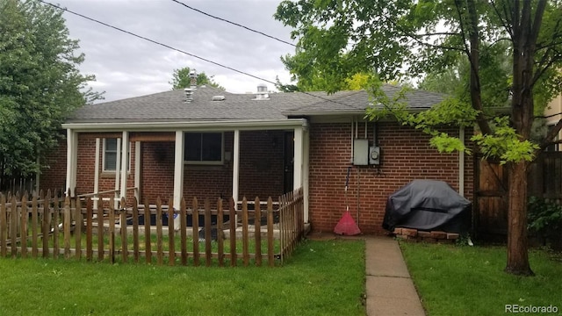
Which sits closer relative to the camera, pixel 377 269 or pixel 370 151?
pixel 377 269

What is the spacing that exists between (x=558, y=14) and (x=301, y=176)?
17.3 feet

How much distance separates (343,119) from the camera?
911 cm

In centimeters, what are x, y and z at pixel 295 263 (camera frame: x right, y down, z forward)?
(22, 158, 607)

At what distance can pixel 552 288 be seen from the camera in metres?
4.97

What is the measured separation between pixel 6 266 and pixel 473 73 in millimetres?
7209

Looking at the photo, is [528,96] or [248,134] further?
[248,134]

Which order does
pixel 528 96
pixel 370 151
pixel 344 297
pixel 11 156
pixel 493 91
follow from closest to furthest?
pixel 344 297 → pixel 528 96 → pixel 493 91 → pixel 370 151 → pixel 11 156

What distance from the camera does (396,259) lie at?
6.60 metres

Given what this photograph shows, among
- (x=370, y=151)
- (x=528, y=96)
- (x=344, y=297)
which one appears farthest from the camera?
(x=370, y=151)

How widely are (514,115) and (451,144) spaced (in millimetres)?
1348

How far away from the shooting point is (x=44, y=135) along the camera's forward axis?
11.6 meters

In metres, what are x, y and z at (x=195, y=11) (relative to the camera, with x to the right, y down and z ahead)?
(-1.55, -2.65, 7.36)

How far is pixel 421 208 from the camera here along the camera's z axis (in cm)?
792

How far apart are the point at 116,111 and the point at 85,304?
8.06 metres

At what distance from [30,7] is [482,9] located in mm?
12491

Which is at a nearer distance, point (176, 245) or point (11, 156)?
point (176, 245)

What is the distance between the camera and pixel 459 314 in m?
4.18

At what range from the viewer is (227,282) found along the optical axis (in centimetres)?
504

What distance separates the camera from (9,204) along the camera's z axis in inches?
257

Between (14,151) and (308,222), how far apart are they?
8030 millimetres

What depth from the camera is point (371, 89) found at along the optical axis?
6453 mm

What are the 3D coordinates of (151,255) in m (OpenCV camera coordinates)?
(-1.94, 1.46, 6.06)
